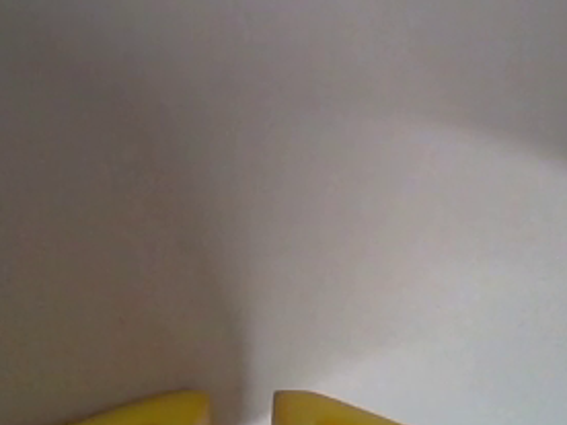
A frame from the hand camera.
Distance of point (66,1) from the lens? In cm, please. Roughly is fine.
Roughly 6 cm.
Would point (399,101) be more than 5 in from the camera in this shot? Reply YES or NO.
NO.
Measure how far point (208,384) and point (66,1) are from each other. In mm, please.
Roughly 49 mm.
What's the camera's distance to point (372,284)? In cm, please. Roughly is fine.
Roughly 11 cm.
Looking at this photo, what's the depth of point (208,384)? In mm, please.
Roughly 94 mm.
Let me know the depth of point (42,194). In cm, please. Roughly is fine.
Roughly 7 cm.
